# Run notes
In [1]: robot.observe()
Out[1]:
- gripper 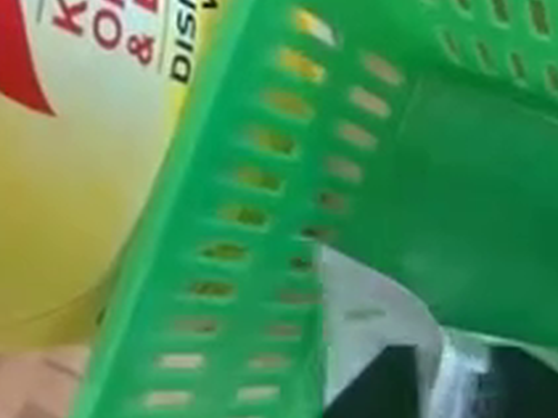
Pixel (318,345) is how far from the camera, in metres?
I'd say 0.179 m.
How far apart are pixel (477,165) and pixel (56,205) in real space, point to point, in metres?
0.085 m
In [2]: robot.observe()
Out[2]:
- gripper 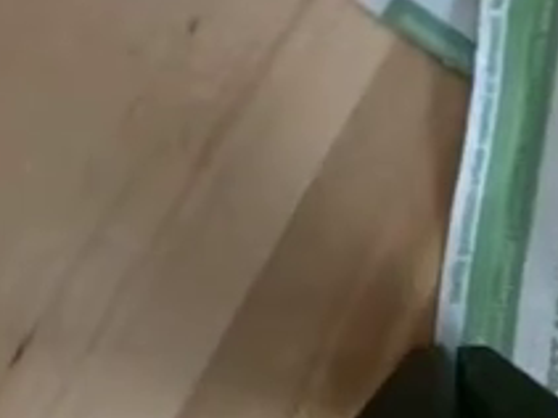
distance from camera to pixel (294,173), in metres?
Somewhere near 0.105 m.
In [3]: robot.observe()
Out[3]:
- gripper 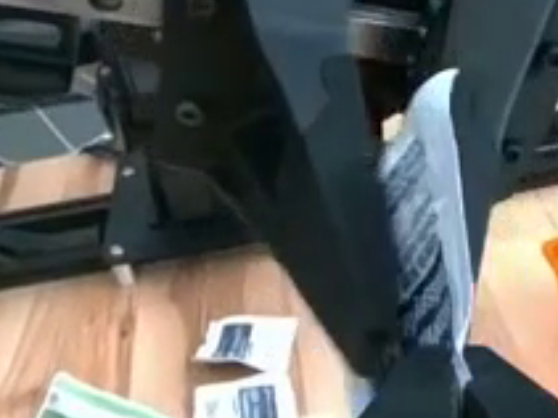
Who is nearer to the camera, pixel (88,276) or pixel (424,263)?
Pixel (424,263).
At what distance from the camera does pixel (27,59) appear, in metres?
0.185 m.
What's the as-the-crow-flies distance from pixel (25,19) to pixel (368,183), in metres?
roughly 0.091 m
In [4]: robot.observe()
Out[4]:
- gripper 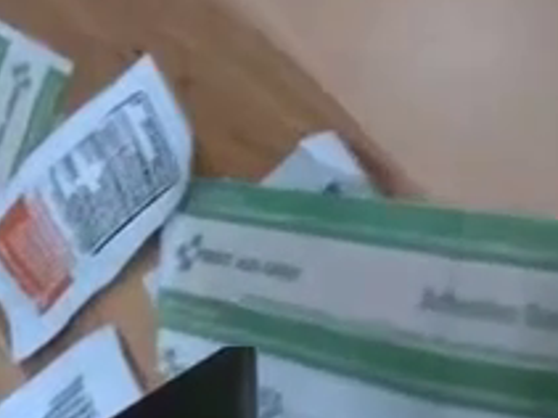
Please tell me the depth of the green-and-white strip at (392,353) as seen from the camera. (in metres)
That's 0.125 m.
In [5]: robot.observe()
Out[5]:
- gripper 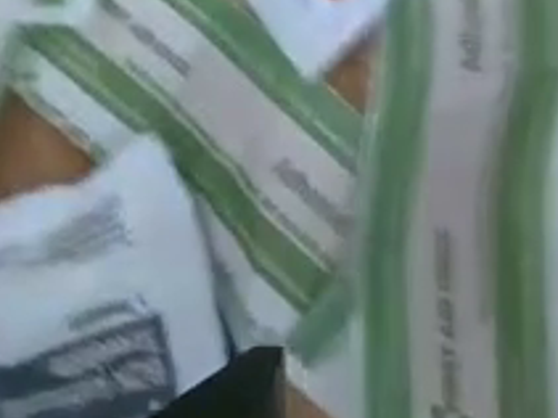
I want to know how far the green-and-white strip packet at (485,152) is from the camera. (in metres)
Approximately 0.115 m.
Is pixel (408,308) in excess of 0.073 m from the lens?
Yes.
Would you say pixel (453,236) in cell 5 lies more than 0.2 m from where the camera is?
No.
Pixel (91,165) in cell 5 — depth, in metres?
I'd say 0.149 m.
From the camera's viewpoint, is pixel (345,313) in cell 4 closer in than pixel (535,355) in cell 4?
No.
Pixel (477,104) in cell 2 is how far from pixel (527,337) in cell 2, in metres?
The distance is about 0.031 m.
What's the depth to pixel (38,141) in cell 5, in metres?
Looks like 0.154 m.
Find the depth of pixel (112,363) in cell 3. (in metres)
Its depth is about 0.531 m.
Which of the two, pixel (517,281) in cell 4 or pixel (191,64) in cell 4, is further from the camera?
I think pixel (191,64) in cell 4.
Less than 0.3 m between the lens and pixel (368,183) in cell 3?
Yes.
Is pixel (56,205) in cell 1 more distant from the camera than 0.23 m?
No.
